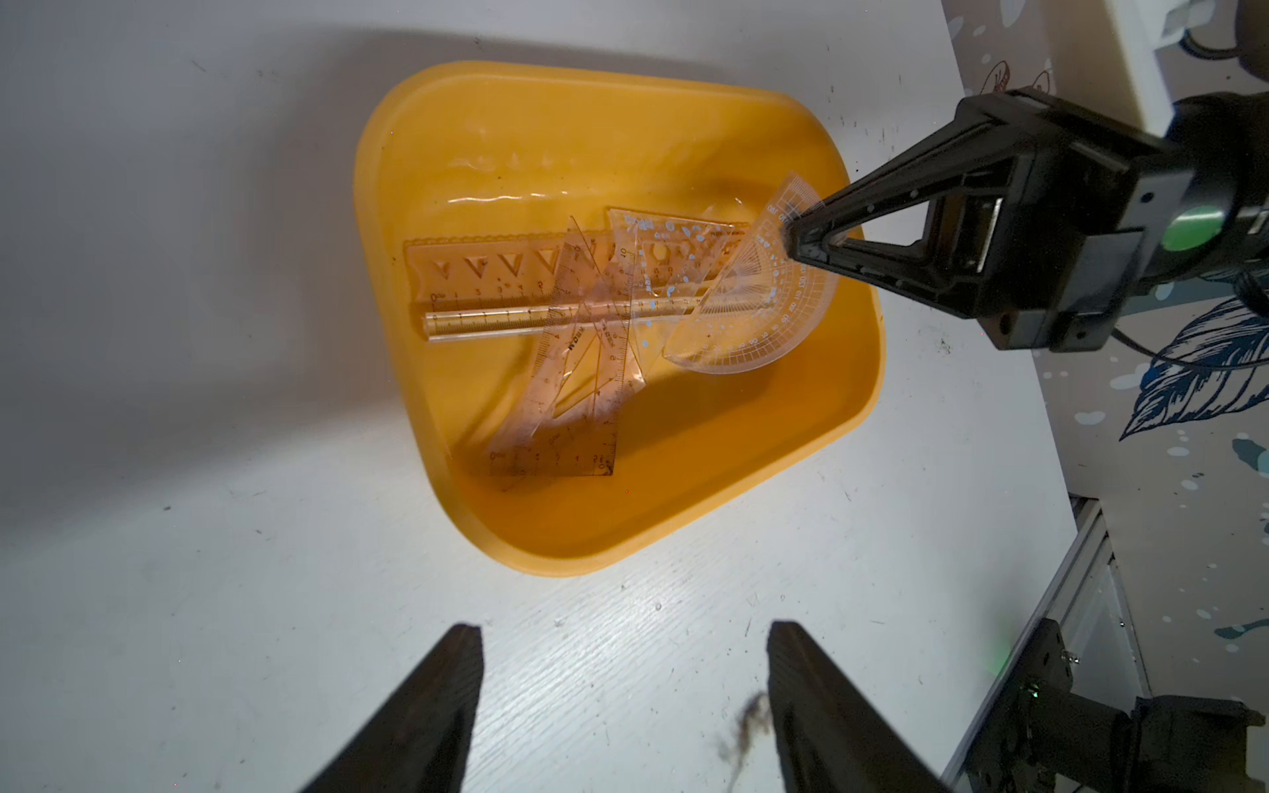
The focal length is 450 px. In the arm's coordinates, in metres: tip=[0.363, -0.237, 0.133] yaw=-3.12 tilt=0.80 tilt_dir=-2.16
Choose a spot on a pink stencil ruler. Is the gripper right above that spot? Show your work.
Pink stencil ruler: pixel (480, 271)
Going straight down, the gripper lands at: (541, 583)
Error right in the image ≈ -0.013 m
Error up in the image ≈ 0.115 m
Image right, in the arm's axes = (cos(yaw), sin(yaw)) = (cos(-3.12), sin(-3.12)) = (-1.000, -0.022)
Image up, in the arm's axes = (-sin(yaw), cos(yaw)) = (0.022, -1.000)
Move = error right × image right + error up × image up = -0.013 × (-1.000, -0.022) + 0.115 × (0.022, -1.000) = (0.016, -0.115) m
Goal = tip + move = (0.363, -0.237) + (0.016, -0.115) = (0.379, -0.352) m
Length of the move = √(0.016² + (-0.115)²) = 0.116 m
Lined up (within 0.02 m)? 0.116 ≥ 0.02, so no
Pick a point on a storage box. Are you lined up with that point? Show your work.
Storage box: pixel (681, 515)
Going straight down, the gripper lands at: (541, 583)
Error right in the image ≈ 0.055 m
Error up in the image ≈ 0.017 m
Image right, in the arm's axes = (cos(yaw), sin(yaw)) = (cos(-3.12), sin(-3.12)) = (-1.000, -0.022)
Image up, in the arm's axes = (-sin(yaw), cos(yaw)) = (0.022, -1.000)
Move = error right × image right + error up × image up = 0.055 × (-1.000, -0.022) + 0.017 × (0.022, -1.000) = (-0.055, -0.018) m
Goal = tip + move = (0.363, -0.237) + (-0.055, -0.018) = (0.308, -0.255) m
Length of the move = √((-0.055)² + (-0.018)²) = 0.058 m
Lined up (within 0.02 m)? 0.058 ≥ 0.02, so no
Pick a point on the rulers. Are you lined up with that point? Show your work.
Rulers: pixel (557, 320)
Going straight down, the gripper lands at: (541, 583)
Error right in the image ≈ 0.024 m
Error up in the image ≈ 0.099 m
Image right, in the arm's axes = (cos(yaw), sin(yaw)) = (cos(-3.12), sin(-3.12)) = (-1.000, -0.022)
Image up, in the arm's axes = (-sin(yaw), cos(yaw)) = (0.022, -1.000)
Move = error right × image right + error up × image up = 0.024 × (-1.000, -0.022) + 0.099 × (0.022, -1.000) = (-0.022, -0.100) m
Goal = tip + move = (0.363, -0.237) + (-0.022, -0.100) = (0.341, -0.337) m
Length of the move = √((-0.022)² + (-0.100)²) = 0.102 m
Lined up (within 0.02 m)? 0.102 ≥ 0.02, so no
